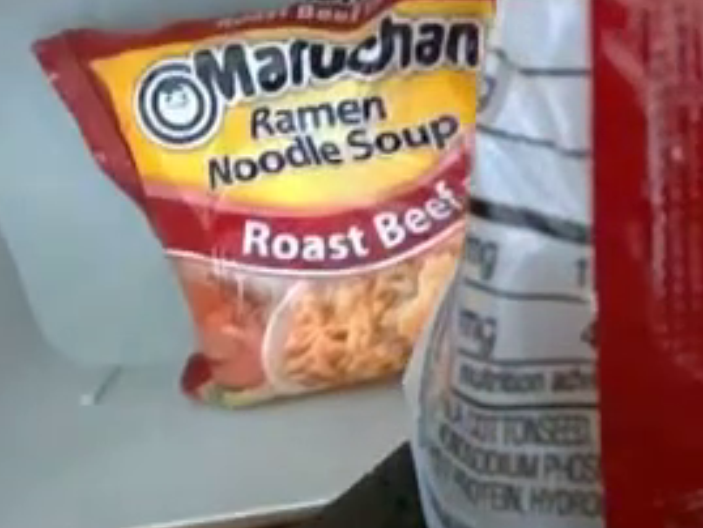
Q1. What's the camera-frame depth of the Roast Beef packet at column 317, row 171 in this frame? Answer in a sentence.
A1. Seen from the camera, the Roast Beef packet at column 317, row 171 lies at a depth of 8.9 inches.

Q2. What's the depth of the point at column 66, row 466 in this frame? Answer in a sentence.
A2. Seen from the camera, the point at column 66, row 466 lies at a depth of 10.1 inches.

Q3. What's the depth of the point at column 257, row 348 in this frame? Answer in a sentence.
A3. Seen from the camera, the point at column 257, row 348 lies at a depth of 9.8 inches.

